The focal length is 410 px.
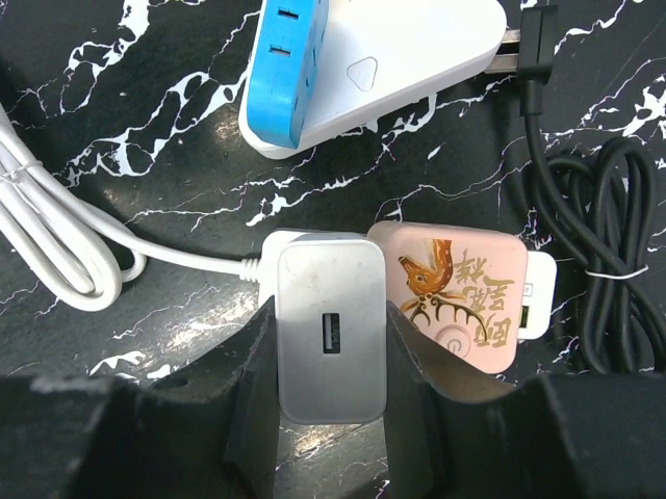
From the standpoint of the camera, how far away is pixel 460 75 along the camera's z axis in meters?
0.202

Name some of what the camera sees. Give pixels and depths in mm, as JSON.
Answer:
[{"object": "pink adapter", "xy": [457, 301], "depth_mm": 155}, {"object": "bench", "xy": [156, 207], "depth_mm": 229}, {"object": "white plug", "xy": [331, 281], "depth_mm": 116}, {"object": "strip", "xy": [416, 52], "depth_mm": 189}]

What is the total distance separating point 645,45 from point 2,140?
1.167 ft

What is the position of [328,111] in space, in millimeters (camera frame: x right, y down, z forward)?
(-4, -68, 193)

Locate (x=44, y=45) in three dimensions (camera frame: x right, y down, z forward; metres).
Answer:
(-0.156, -0.112, 0.215)

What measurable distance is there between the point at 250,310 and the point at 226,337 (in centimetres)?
2.2

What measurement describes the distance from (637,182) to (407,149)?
127 millimetres

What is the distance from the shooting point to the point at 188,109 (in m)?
0.225

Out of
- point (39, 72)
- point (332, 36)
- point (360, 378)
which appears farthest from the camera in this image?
point (39, 72)

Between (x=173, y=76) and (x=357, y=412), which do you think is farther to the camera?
(x=173, y=76)

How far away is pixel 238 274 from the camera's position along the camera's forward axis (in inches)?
9.26

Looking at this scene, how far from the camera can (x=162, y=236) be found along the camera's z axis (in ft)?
0.757

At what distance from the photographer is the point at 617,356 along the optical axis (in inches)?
9.28

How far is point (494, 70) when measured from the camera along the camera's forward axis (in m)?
0.227

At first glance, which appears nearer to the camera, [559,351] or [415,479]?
[415,479]

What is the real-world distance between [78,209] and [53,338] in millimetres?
81

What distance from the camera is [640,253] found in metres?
0.226

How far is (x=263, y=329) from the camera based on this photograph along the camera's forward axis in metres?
0.109
